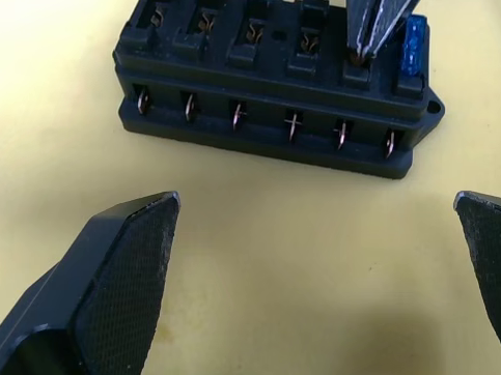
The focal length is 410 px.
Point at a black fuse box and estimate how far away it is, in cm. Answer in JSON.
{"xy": [249, 70], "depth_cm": 11.2}
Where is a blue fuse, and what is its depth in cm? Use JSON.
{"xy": [417, 23], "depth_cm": 11.3}
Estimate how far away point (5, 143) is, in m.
0.132
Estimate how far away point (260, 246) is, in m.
0.118
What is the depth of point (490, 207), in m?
0.085
